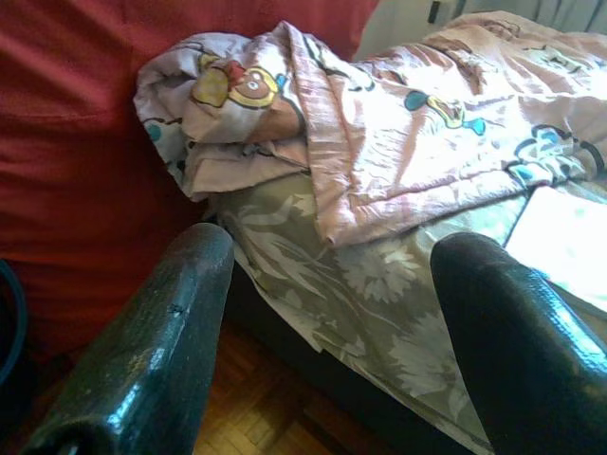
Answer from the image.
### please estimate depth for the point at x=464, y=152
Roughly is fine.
57 cm

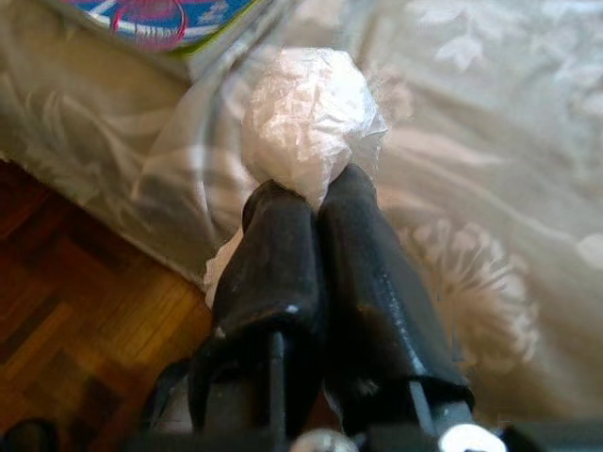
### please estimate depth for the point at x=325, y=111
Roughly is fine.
8 cm

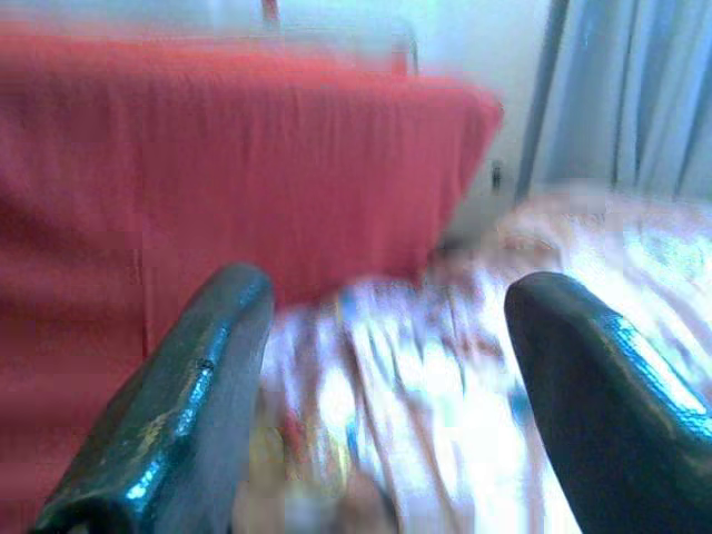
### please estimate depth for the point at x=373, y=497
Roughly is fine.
47 cm

